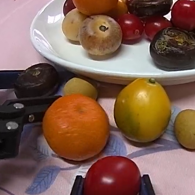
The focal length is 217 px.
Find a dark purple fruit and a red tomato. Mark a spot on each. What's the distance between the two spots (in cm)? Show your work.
Dark purple fruit: at (36, 79), depth ≈ 17.8 cm
Red tomato: at (112, 183), depth ≈ 10.5 cm
Offset in the image plane ≈ 9.7 cm
Depth offset = 17.8 - 10.5 = 7.3 cm
Total distance = sqrt(offset in the image plane^2 + depth offset^2) = sqrt(9.7^2 + 7.3^2) = 12.1 cm
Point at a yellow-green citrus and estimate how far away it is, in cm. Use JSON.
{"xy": [142, 109], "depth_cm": 12.8}
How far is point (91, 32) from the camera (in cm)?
18.4
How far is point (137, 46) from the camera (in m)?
0.211
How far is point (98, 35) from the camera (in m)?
0.183
